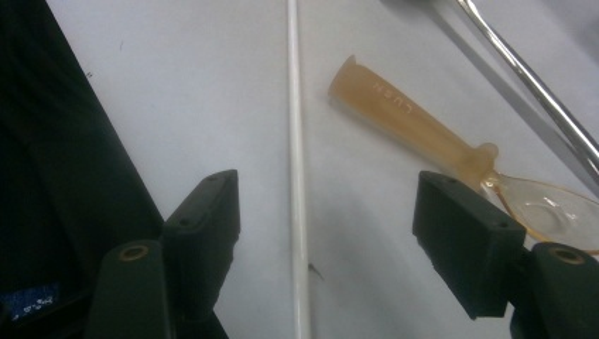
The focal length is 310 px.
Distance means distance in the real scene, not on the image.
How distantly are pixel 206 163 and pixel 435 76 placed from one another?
120mm

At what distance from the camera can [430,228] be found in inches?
3.46

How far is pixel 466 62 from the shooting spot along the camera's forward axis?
15.3 centimetres

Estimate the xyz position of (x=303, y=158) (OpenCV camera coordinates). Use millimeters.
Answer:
(2, -5, 146)

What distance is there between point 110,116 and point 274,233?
0.101 metres

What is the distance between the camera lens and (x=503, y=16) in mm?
157

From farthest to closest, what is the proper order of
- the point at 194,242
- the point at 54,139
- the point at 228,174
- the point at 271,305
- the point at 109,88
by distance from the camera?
the point at 54,139 → the point at 109,88 → the point at 271,305 → the point at 228,174 → the point at 194,242

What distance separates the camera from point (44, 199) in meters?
0.188

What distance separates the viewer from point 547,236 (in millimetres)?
135

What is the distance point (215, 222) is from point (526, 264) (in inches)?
2.75

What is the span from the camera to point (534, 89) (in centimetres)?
14.9

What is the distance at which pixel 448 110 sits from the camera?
0.148 meters

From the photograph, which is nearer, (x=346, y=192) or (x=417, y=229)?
(x=417, y=229)

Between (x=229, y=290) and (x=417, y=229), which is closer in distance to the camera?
(x=417, y=229)

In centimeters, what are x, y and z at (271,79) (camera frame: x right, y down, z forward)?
(-1.4, -4.5, 15.5)

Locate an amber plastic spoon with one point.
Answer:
[416,127]

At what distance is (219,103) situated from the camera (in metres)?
0.153

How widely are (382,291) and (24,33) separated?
303 millimetres
